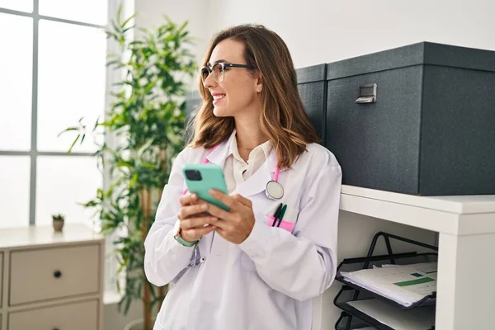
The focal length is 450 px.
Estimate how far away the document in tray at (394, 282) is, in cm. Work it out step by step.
Edge pixels: (339, 275), (437, 270)
True size ≈ 23.7 cm
Size in the image = √((437 − 339)² + (275 − 270)²) = 98 px
Distance from the camera = focal length × true size / size in the image = 450 × 23.7 / 98 = 108.8 cm
